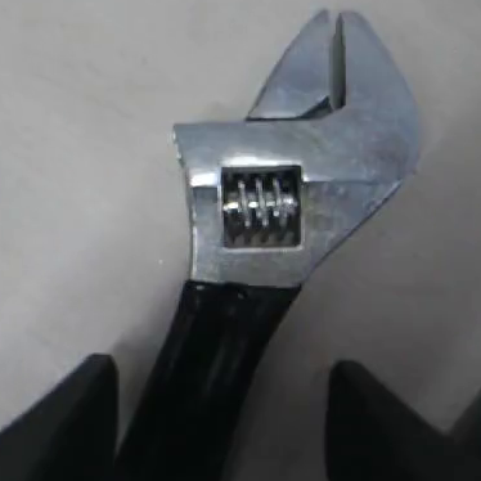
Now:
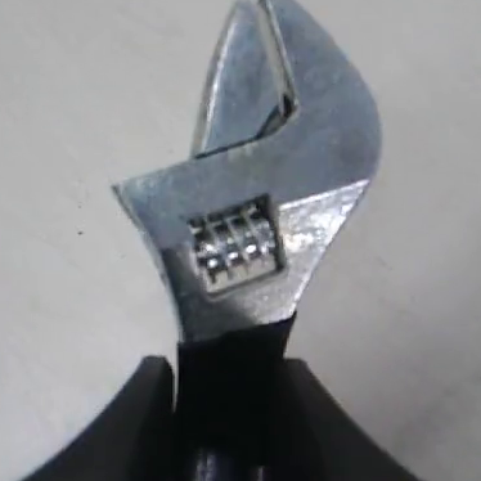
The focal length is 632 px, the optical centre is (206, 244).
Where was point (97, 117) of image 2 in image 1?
out of view
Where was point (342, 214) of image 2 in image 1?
moved
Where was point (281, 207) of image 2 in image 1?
moved
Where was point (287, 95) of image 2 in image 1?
moved
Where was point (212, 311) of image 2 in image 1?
moved
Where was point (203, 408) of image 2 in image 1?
on the gripper
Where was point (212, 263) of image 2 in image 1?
moved
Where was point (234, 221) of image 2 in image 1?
moved
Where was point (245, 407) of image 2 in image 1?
on the gripper
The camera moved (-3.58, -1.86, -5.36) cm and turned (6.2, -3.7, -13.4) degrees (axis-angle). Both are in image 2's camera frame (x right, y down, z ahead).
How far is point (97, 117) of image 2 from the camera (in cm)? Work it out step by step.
Same point in image 1: out of view, so can't triangulate
Depth ≈ 20.6 cm
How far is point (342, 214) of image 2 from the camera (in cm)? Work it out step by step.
Same point in image 1: it moved, so can't triangulate
Depth ≈ 10.5 cm
